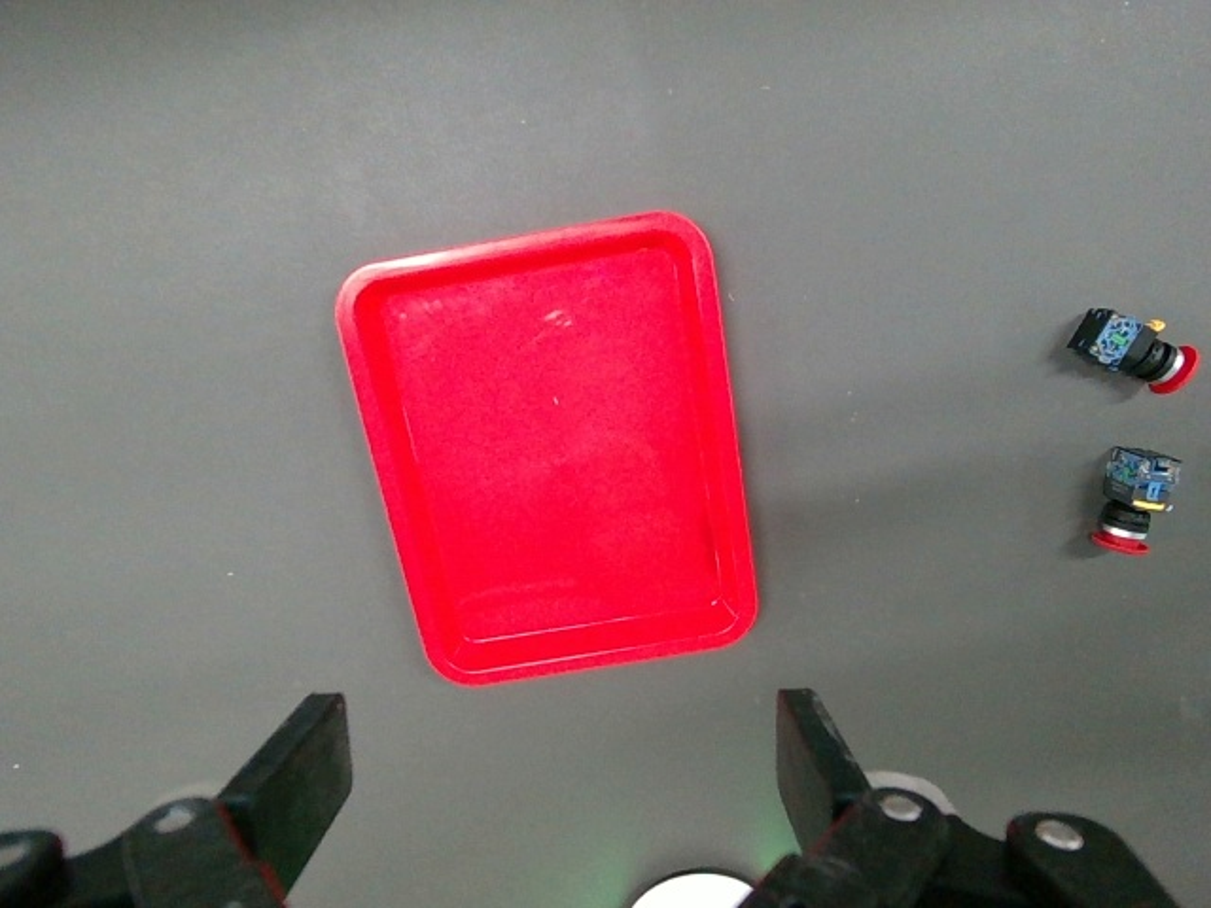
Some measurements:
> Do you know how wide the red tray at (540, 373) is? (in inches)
10.4 inches
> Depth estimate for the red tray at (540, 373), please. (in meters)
0.546 meters
